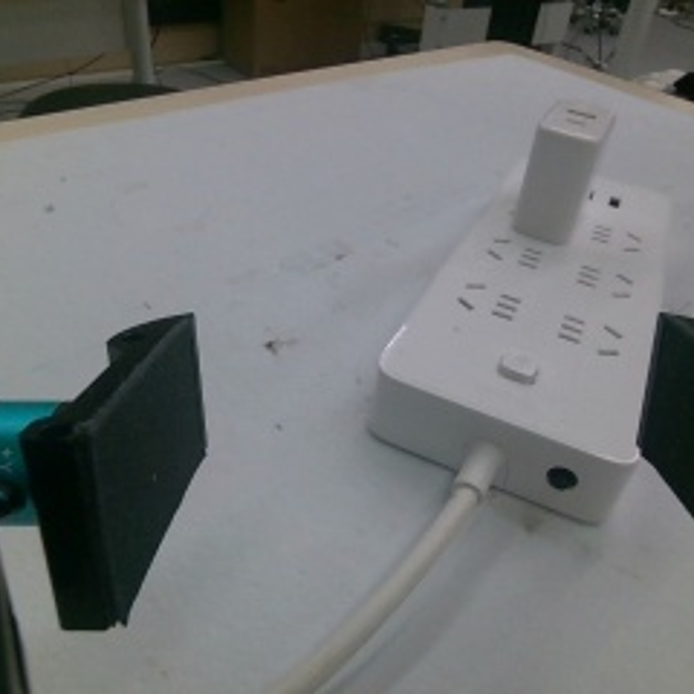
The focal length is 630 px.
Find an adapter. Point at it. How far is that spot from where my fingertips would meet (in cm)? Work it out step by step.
Where the fingertips would meet: at (421, 388), depth ≈ 11.4 cm
Adapter: at (568, 169), depth ≈ 26.1 cm
Ahead = object depth - fingertip depth = 26.1 - 11.4 = 14.7 cm
Right of the fingertips ≈ 7.4 cm
Down from the fingertips ≈ -8.2 cm
Distance = √(ahead² + right² + down²) = √(14.7² + 7.4² + (-8.2)²) = 18.4 cm
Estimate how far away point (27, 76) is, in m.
2.151
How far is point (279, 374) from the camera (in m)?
0.240
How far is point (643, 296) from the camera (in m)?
0.257
